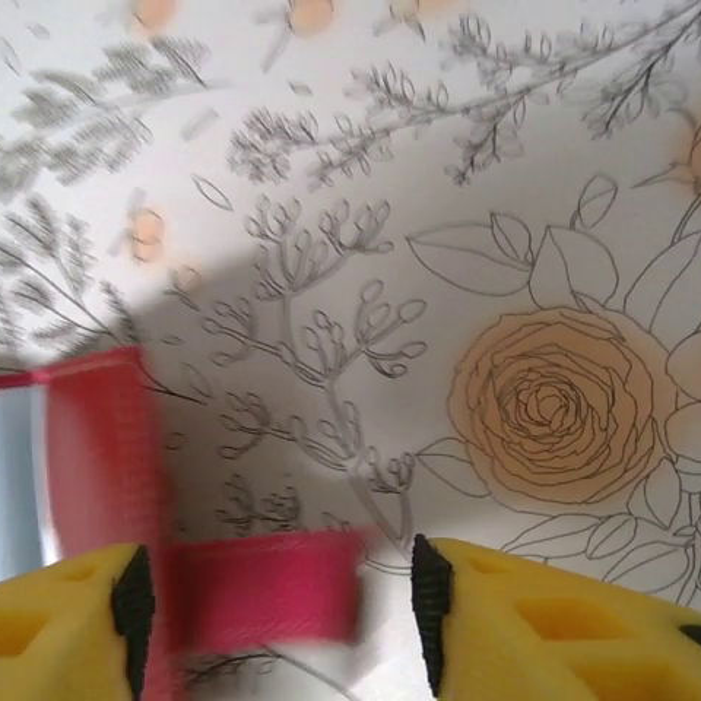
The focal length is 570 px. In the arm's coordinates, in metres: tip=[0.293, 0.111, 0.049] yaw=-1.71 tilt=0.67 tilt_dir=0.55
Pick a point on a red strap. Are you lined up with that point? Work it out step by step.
Red strap: pixel (265, 586)
Where the gripper would land if it went straight down: (357, 517)
Offset right in the picture: about -0.018 m
Offset up in the picture: about -0.015 m
Picture right, in the arm's axes = (cos(yaw), sin(yaw)) = (cos(-1.71), sin(-1.71)) = (-0.139, -0.990)
Picture up, in the arm's axes = (-sin(yaw), cos(yaw)) = (0.990, -0.139)
Move = offset right * picture right + offset up * picture up = -0.018 * (-0.139, -0.990) + (-0.015) * (0.990, -0.139) = (-0.012, 0.020) m
Target = tip + move = (0.293, 0.111) + (-0.012, 0.020) = (0.281, 0.131) m
Length of the move = sqrt((-0.012)^2 + 0.020^2) = 0.023 m
Lined up (within 0.02 m)? 0.023 >= 0.02, so no
